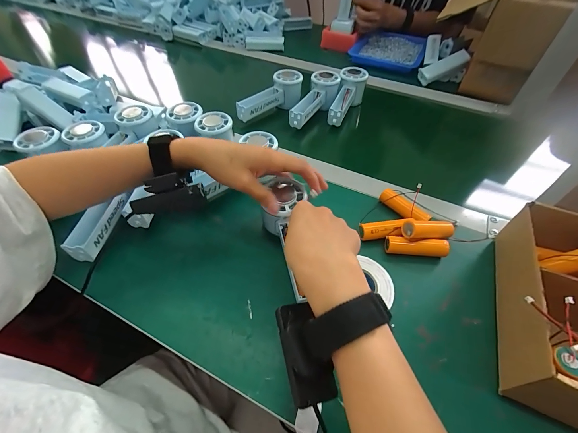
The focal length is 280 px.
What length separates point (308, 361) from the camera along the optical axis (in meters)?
0.191

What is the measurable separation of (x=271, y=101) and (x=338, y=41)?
35.0cm

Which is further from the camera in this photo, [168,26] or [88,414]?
[168,26]

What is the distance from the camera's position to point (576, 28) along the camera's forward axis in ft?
1.444

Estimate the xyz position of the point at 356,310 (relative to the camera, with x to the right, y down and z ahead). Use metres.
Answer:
(0.043, 0.060, 0.177)

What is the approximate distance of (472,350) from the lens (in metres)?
0.284

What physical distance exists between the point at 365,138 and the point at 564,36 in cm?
44.4

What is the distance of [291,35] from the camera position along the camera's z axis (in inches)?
33.54

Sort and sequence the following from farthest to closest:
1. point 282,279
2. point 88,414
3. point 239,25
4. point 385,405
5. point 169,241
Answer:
point 239,25 → point 169,241 → point 282,279 → point 88,414 → point 385,405

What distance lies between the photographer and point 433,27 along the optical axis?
2.498 ft

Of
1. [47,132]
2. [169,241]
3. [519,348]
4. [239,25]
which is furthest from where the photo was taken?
[239,25]

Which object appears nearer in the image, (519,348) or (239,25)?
(519,348)

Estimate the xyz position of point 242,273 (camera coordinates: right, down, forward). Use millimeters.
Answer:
(-57, 70, 344)

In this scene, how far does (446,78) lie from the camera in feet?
2.116

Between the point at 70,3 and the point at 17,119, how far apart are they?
74.7 cm

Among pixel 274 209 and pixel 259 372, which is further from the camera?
pixel 274 209

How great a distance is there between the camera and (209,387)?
0.415m

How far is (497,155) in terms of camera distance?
0.619m

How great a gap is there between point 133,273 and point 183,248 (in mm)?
63

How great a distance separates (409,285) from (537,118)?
1.583 ft

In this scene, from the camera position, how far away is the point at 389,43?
0.769 m

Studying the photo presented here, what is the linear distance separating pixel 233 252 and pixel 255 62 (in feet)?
1.974

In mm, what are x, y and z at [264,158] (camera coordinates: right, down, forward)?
(-26, -62, 296)
